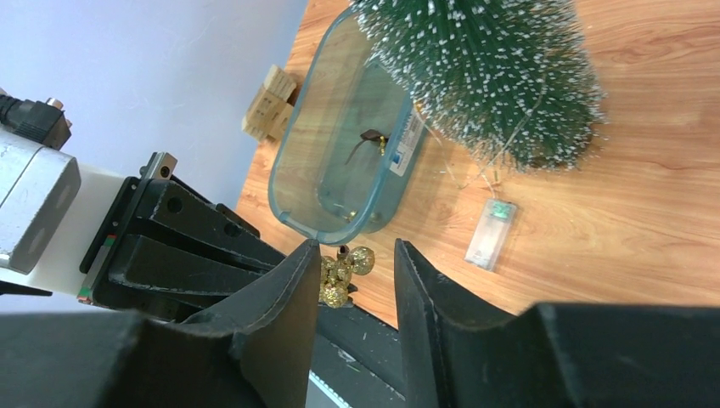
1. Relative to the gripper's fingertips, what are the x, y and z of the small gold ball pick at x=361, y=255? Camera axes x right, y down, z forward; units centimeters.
(0.8, 0.7, 2.3)
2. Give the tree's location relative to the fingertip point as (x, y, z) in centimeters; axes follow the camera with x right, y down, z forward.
(6.7, -8.6, 2.1)
